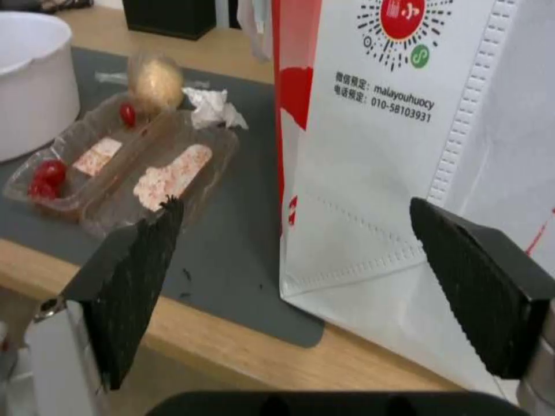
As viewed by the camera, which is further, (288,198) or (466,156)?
(288,198)

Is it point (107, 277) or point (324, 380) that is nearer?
point (107, 277)

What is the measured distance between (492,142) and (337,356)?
167 mm

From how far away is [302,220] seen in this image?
0.225 m

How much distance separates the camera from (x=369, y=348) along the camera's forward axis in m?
0.248

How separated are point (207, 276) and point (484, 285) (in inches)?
9.66

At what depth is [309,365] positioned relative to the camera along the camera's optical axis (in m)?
0.237

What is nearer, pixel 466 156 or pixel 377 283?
pixel 466 156

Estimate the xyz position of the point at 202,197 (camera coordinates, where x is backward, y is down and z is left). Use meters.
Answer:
(-0.356, -0.008, 0.098)

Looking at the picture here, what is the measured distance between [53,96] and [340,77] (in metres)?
0.429

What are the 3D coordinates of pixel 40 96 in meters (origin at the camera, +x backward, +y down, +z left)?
(-0.381, -0.112, 0.326)

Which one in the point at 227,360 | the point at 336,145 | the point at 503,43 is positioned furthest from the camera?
the point at 227,360

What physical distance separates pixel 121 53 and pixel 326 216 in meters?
0.644

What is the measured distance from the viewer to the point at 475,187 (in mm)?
159

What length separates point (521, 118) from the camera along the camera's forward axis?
141mm

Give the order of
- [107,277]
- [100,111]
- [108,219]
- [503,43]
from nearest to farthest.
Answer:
[107,277]
[503,43]
[108,219]
[100,111]

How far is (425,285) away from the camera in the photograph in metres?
0.192

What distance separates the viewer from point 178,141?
1.406 ft

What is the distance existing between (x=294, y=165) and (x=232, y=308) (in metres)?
0.122

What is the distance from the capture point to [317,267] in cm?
23.4

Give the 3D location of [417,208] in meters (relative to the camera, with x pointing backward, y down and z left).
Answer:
(-0.124, 0.001, -0.061)

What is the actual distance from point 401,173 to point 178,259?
0.229 meters

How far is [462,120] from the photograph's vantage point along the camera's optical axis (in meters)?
0.152
